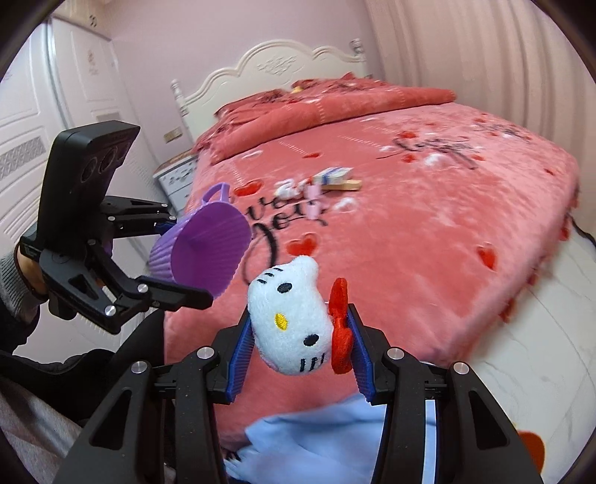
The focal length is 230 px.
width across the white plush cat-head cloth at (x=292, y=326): 0.04 metres.
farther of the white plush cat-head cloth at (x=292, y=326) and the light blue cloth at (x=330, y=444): The light blue cloth.
